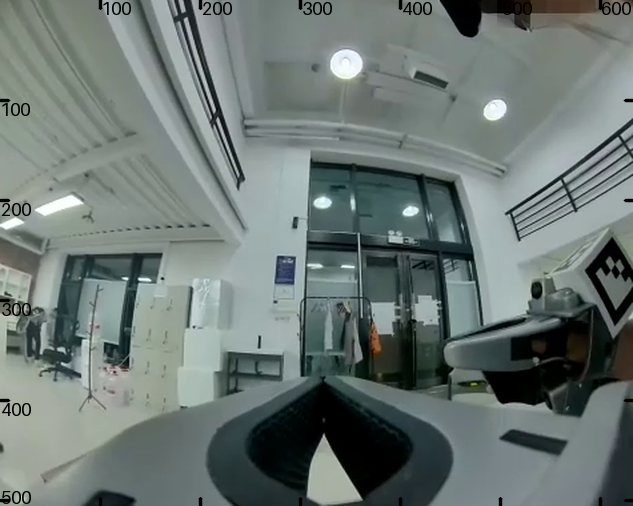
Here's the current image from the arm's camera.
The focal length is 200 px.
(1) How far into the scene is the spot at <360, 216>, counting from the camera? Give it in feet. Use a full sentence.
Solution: From where the picture was taken, the spot at <360, 216> is about 12.5 feet away.
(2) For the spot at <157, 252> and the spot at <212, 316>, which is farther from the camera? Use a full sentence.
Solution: Of the two, the spot at <157, 252> and the spot at <212, 316>, the farther is the spot at <157, 252>.
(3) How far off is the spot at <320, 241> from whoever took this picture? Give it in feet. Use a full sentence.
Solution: The spot at <320, 241> is at a depth of 11.2 feet.
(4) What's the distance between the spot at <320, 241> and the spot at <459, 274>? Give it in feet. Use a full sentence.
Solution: The spot at <320, 241> and the spot at <459, 274> are 9.4 feet apart.
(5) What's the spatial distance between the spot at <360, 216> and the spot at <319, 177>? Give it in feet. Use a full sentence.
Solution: Measured point to point, the spot at <360, 216> and the spot at <319, 177> are 3.9 feet apart.
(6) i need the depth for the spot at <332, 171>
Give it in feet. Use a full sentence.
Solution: The z-distance from the camera to the spot at <332, 171> is 13.7 feet.
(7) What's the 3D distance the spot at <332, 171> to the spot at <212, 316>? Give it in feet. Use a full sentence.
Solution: The spot at <332, 171> and the spot at <212, 316> are 11.6 feet apart.
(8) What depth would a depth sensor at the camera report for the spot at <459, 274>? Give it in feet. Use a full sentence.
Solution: From the lens, the spot at <459, 274> is about 11.6 feet away.
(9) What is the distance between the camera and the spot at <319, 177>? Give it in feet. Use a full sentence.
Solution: The camera is separated from the spot at <319, 177> by 13.4 feet.
